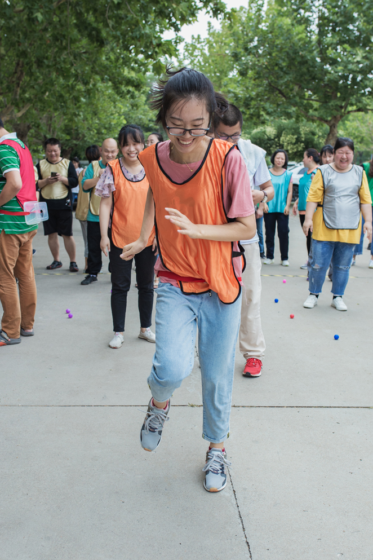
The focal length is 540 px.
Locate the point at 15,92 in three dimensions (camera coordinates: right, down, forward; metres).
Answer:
(-4.37, -4.78, 13.80)

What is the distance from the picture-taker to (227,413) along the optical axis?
275cm

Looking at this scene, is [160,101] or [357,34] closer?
[160,101]

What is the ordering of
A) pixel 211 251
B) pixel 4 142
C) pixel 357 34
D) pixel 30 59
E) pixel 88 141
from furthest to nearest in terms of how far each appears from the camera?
pixel 88 141 → pixel 357 34 → pixel 30 59 → pixel 4 142 → pixel 211 251

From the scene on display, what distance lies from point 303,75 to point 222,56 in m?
14.3

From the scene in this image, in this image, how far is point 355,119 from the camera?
39595mm

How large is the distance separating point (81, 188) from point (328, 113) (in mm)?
15066

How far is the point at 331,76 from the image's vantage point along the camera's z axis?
748 inches

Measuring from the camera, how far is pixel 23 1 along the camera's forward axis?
8.82 meters

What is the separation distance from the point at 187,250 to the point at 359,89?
19.3 m

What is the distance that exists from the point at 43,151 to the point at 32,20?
20.6 meters

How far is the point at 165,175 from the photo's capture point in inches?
98.1

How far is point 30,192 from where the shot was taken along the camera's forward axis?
196 inches

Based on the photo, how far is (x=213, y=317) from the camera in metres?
2.59

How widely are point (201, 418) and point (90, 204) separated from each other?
188 inches

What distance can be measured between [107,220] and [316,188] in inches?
105

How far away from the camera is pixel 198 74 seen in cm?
233

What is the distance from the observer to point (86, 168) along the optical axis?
8000 millimetres

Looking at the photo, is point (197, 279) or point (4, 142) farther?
point (4, 142)

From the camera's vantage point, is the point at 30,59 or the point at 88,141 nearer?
the point at 30,59

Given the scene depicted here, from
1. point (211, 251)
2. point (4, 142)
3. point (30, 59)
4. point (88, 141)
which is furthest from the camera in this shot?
point (88, 141)

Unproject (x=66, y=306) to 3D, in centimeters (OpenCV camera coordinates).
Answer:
(-144, 32, 643)

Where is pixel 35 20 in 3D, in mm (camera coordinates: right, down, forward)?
(-2544, -4353, 9125)
